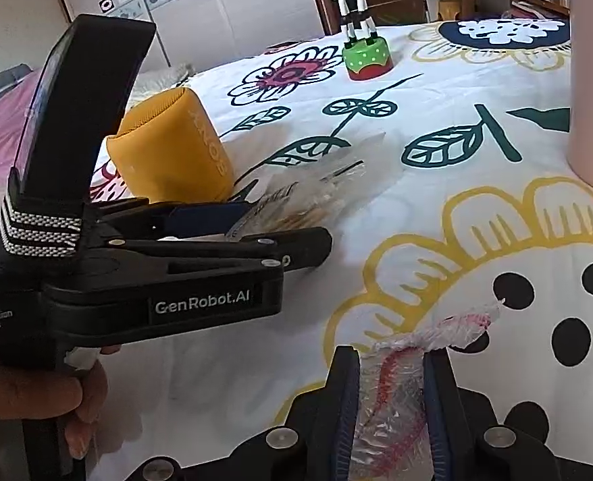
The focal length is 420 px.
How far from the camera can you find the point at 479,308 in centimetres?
15.6

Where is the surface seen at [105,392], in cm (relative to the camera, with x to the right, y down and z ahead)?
(-9.0, 6.6, 16.7)

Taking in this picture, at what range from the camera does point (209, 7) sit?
319.8cm

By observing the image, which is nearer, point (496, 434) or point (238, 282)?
point (496, 434)

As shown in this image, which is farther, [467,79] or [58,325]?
[467,79]

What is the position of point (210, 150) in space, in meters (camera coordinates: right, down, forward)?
(-0.058, -0.058, 0.265)

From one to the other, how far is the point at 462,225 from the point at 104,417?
0.212m

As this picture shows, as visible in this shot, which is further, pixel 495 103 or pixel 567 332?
pixel 495 103

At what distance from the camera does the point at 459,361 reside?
143 mm

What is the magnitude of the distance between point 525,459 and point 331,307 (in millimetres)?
129

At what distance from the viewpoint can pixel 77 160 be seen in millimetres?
117

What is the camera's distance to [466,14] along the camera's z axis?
140.6 cm

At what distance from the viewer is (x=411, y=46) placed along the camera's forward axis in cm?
40.9

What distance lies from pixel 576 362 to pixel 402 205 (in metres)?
0.126

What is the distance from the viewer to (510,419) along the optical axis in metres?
0.119

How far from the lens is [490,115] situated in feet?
0.843

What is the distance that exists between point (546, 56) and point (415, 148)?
19.2cm
